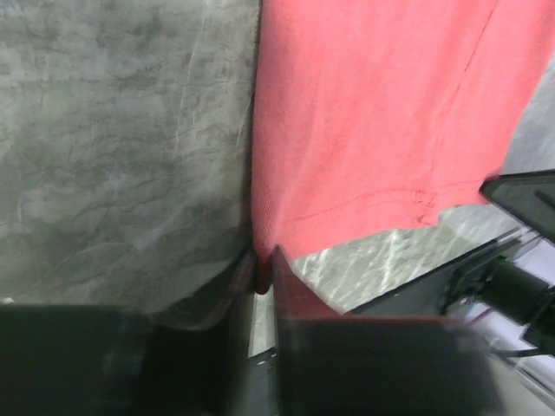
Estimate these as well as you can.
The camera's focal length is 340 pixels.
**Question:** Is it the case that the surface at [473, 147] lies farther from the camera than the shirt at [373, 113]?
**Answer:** yes

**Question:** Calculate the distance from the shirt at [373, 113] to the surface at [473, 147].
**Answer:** approximately 12.3 cm

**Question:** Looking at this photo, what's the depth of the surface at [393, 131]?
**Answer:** approximately 16.8 cm

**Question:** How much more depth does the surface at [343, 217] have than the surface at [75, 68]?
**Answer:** approximately 9.0 cm

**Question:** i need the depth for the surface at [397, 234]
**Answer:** approximately 23.8 cm

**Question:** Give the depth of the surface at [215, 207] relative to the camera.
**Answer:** approximately 12.9 cm

